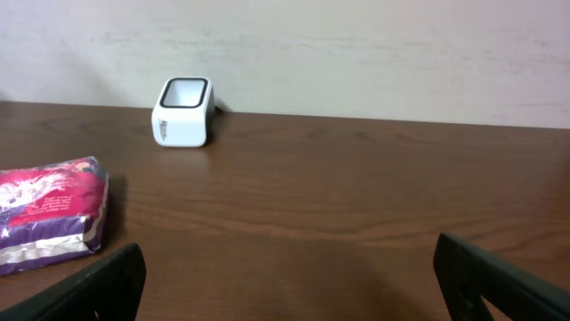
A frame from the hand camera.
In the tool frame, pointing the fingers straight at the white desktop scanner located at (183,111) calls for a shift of 16.2cm to the left and 5.2cm down.
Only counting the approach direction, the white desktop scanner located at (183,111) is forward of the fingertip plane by 38.0cm.
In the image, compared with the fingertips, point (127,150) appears higher.
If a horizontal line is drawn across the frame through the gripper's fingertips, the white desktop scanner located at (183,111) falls above it.
